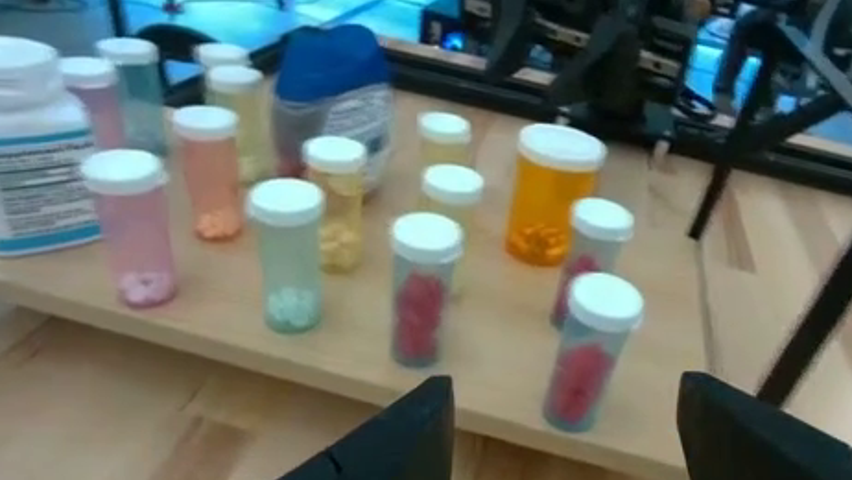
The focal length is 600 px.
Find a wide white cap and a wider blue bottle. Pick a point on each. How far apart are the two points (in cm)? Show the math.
Wide white cap: at (605, 303), depth: about 20.6 cm
Wider blue bottle: at (331, 100), depth: about 30.0 cm
Difference in the image plane: about 16.0 cm
Depth difference = 30.0 - 20.6 = 9.4 cm
Distance = sqrt(difference in the image plane^2 + depth difference^2) = sqrt(16.0^2 + 9.4^2) = 18.6 cm
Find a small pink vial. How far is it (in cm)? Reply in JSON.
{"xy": [89, 72], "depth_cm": 29.1}
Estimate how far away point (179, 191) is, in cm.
33.1
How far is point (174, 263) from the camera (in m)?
0.257
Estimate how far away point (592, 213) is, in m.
0.259
